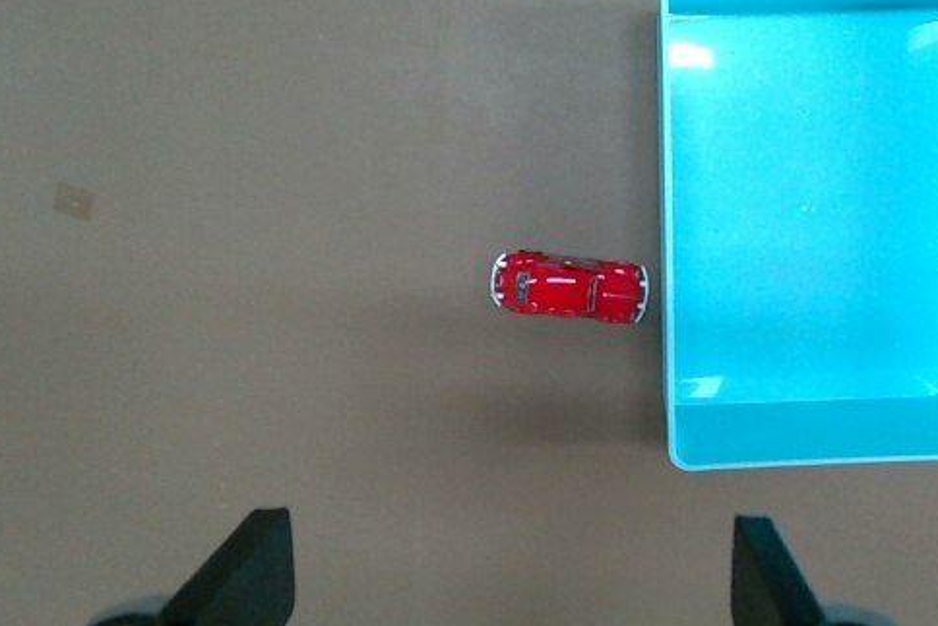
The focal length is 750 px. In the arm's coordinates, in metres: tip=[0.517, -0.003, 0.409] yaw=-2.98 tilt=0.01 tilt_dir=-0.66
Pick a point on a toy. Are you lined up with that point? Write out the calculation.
Toy: at (568, 287)
Where the gripper would land: (553, 290)
Error right in the picture ≈ 0.011 m
Error up in the picture ≈ 0.002 m
Picture right, in the arm's axes = (cos(yaw), sin(yaw)) = (cos(-2.98), sin(-2.98)) = (-0.987, -0.161)
Picture up, in the arm's axes = (-sin(yaw), cos(yaw)) = (0.161, -0.987)
Move = error right × picture right + error up × picture up = 0.011 × (-0.987, -0.161) + 0.002 × (0.161, -0.987) = (-0.011, -0.004) m
Goal = tip + move = (0.517, -0.003) + (-0.011, -0.004) = (0.506, -0.007) m
Length of the move = √((-0.011)² + (-0.004)²) = 0.012 m
Lined up (within 0.02 m)? 0.012 < 0.02, so yes
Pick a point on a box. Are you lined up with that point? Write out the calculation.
Box: at (853, 454)
Where the gripper would land: (553, 290)
Error right in the picture ≈ 0.199 m
Error up in the picture ≈ -0.106 m
Picture right, in the arm's axes = (cos(yaw), sin(yaw)) = (cos(-2.98), sin(-2.98)) = (-0.987, -0.161)
Picture up, in the arm's axes = (-sin(yaw), cos(yaw)) = (0.161, -0.987)
Move = error right × picture right + error up × picture up = 0.199 × (-0.987, -0.161) + (-0.106) × (0.161, -0.987) = (-0.213, 0.073) m
Goal = tip + move = (0.517, -0.003) + (-0.213, 0.073) = (0.304, 0.070) m
Length of the move = √((-0.213)² + 0.073²) = 0.225 m
Lined up (within 0.02 m)? 0.225 ≥ 0.02, so no
